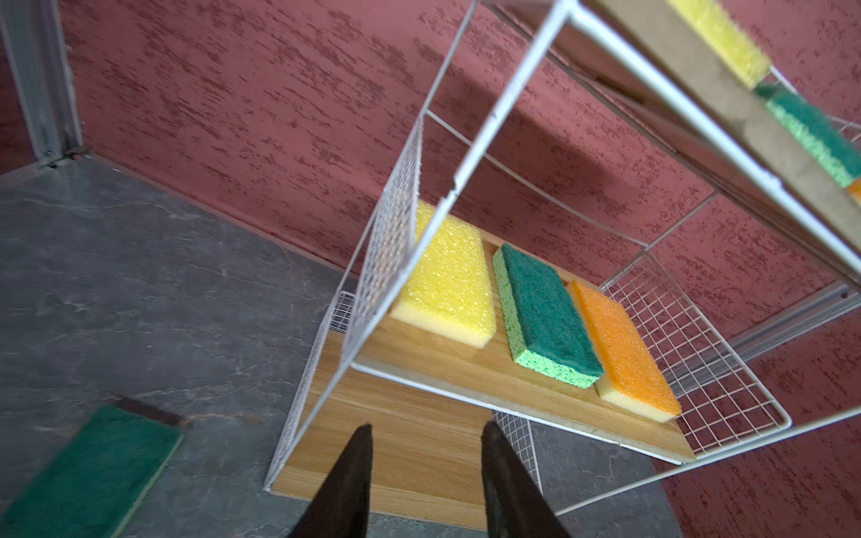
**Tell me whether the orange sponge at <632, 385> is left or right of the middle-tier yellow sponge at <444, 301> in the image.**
right

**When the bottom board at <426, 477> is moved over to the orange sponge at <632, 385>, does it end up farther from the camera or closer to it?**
closer

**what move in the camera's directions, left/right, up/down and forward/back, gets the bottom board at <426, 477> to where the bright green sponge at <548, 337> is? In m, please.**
0.091 meters right / 0.193 meters up / 0.148 meters back

